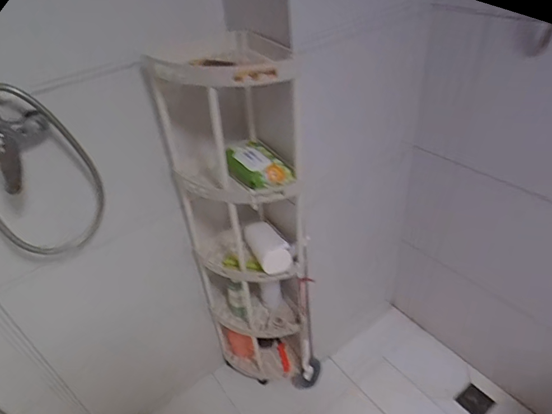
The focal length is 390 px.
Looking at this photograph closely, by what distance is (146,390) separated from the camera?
1.49 meters

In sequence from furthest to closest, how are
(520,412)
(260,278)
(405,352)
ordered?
(405,352), (520,412), (260,278)

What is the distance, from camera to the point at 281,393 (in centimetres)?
145.5

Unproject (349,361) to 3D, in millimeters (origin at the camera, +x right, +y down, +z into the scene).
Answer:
(291, 615, 1568)

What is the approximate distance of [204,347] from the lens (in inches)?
60.35

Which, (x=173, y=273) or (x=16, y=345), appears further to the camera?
(x=173, y=273)

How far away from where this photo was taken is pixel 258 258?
1.11 m

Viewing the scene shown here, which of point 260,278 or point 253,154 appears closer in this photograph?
point 253,154

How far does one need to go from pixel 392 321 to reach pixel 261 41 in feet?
4.27

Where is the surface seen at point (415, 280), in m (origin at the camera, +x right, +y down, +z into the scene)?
(0.541, 0.286, 1.531)

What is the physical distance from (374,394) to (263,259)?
0.76 metres

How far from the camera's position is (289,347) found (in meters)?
1.53

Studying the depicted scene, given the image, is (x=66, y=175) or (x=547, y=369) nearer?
(x=66, y=175)

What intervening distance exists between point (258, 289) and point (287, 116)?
2.245 feet

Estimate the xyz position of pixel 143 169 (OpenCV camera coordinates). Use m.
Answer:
(-0.394, -0.112, 1.165)

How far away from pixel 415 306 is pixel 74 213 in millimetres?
1299

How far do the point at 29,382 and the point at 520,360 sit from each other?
1.60 metres

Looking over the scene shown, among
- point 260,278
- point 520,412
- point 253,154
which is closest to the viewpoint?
point 253,154

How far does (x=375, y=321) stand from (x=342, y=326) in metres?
0.16

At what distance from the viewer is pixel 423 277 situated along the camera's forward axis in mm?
1500

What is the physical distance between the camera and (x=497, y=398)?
1.39 metres

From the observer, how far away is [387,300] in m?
1.72

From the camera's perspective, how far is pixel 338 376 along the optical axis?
4.958 feet
